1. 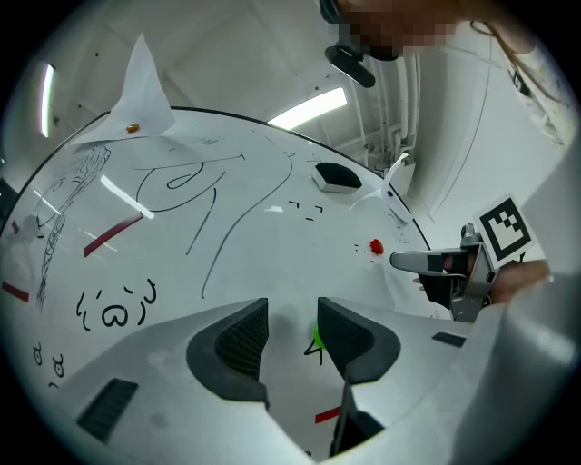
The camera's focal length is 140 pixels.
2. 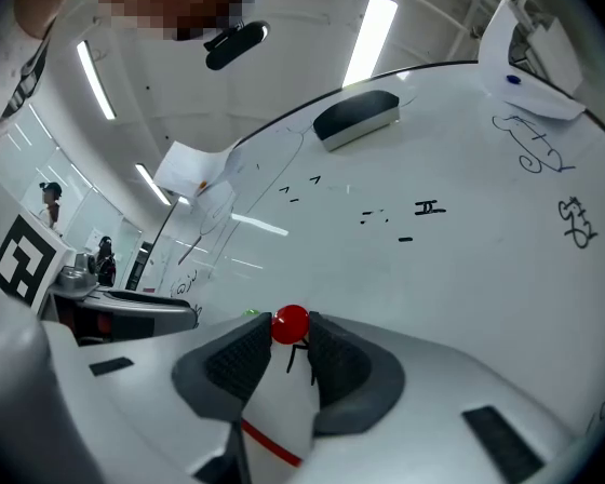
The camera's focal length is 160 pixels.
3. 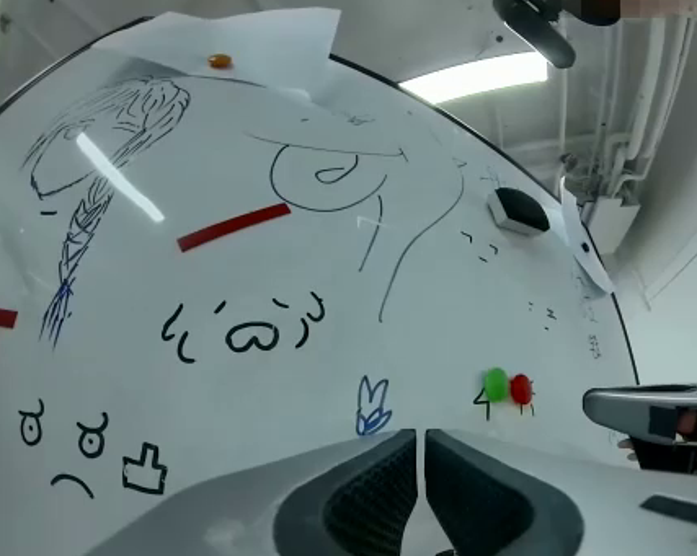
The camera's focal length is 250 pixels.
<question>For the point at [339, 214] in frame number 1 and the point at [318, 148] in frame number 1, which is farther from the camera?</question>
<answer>The point at [318, 148] in frame number 1</answer>
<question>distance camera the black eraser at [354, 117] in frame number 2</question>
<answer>6.5 inches</answer>
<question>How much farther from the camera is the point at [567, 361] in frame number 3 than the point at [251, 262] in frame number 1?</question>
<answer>3.7 inches</answer>
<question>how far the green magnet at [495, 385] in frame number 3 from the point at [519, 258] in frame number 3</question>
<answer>7.9 inches</answer>
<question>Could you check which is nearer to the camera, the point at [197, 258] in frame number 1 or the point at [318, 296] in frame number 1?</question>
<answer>The point at [197, 258] in frame number 1</answer>
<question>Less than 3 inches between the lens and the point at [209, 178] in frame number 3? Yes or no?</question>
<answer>No</answer>
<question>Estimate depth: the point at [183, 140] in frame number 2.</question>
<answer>91.6 inches</answer>
